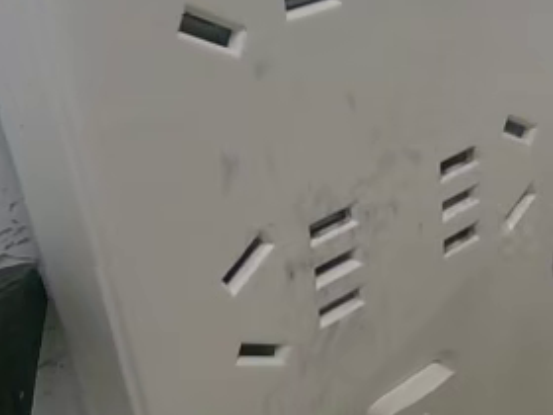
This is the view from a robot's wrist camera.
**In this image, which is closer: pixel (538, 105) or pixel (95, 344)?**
pixel (95, 344)

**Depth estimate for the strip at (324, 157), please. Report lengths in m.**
0.104

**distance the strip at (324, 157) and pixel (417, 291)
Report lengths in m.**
0.032

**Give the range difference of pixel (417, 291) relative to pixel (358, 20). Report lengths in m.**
0.022

